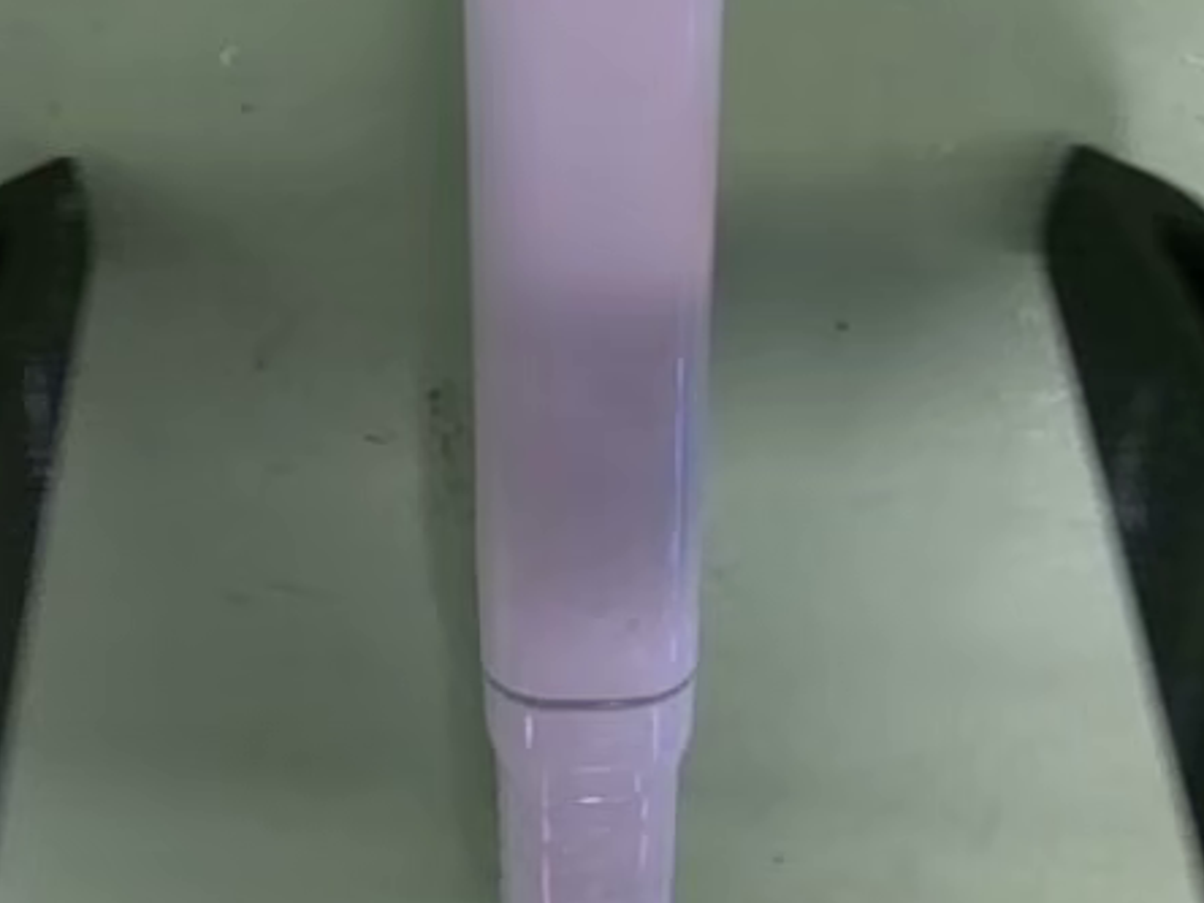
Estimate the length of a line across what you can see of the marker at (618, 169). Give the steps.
True span ≈ 1.5 cm
Endpoints: (470, 169), (717, 169)
Span in pixels = 717 - 470 = 247 px
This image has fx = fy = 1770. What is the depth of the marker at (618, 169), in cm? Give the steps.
Depth = focal length · true span / span in pixels = 1770 · 1.5 / 247 = 10.7 cm
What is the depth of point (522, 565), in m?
0.12
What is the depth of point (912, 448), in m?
0.13
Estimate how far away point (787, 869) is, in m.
0.15
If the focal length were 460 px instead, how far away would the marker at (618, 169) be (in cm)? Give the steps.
Depth = focal length · true span / span in pixels = 460 · 1.5 / 247 = 2.8 cm
